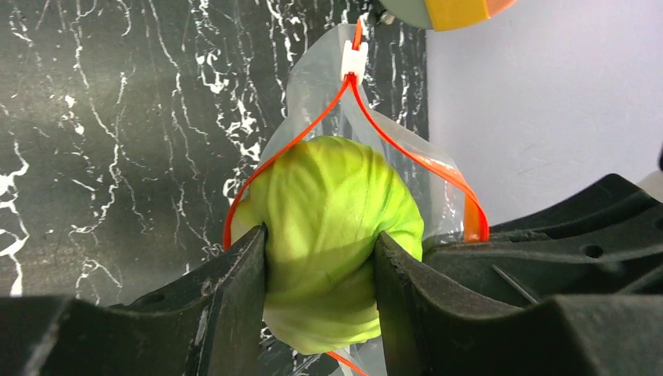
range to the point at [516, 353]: 4 centimeters
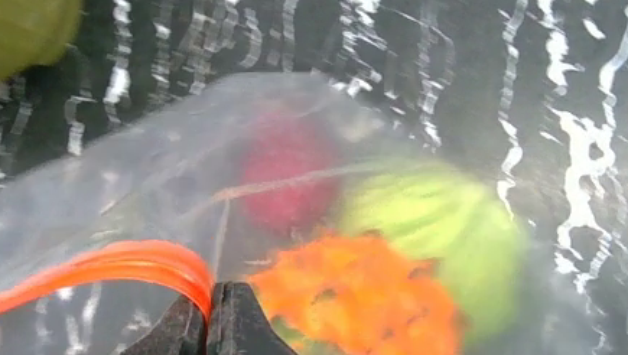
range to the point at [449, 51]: 39 centimeters
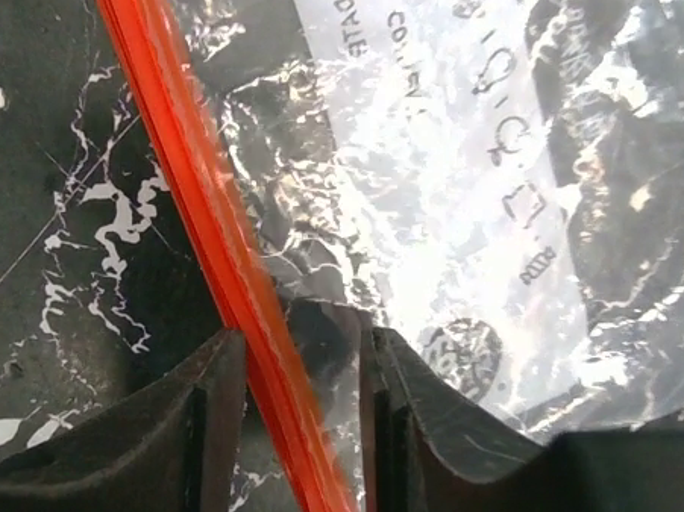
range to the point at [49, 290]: 14 centimeters
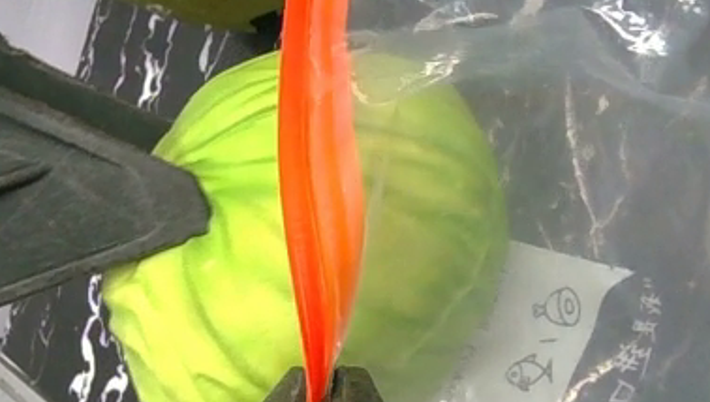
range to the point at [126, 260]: 17 centimeters
